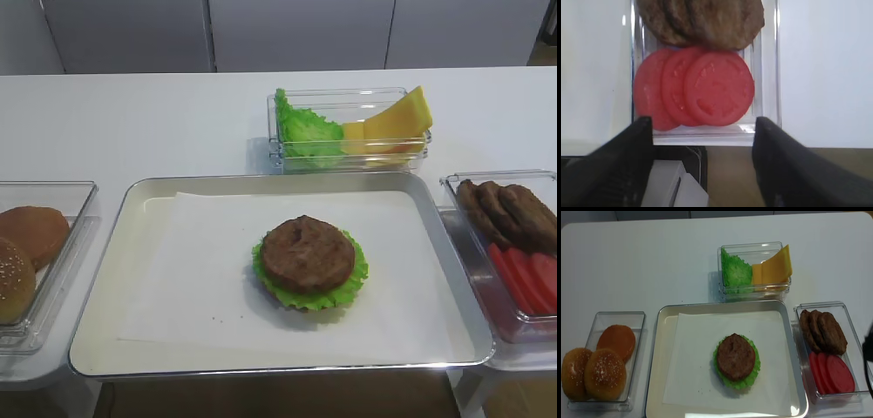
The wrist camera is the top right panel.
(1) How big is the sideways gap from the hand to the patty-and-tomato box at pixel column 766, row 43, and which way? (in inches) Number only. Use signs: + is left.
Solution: -2.9
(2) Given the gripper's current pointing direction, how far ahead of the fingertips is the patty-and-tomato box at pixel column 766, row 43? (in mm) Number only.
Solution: 186
